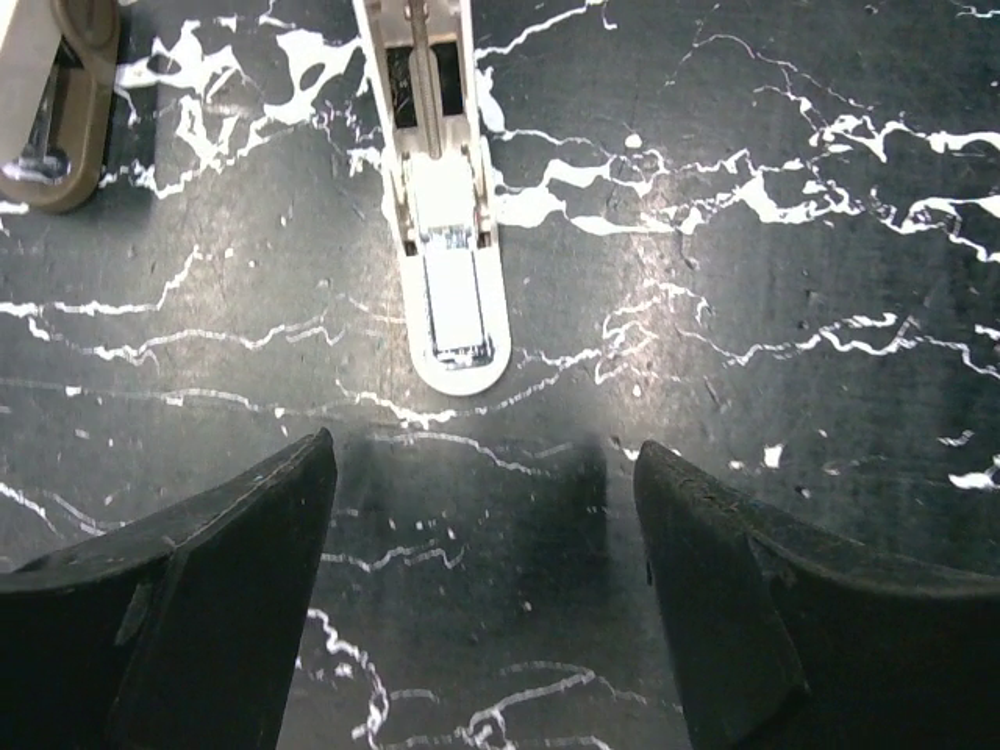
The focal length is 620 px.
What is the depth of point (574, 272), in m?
0.175
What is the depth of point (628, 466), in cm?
17.3
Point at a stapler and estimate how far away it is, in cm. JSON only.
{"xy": [414, 39], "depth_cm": 12.5}
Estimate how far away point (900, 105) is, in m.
0.177
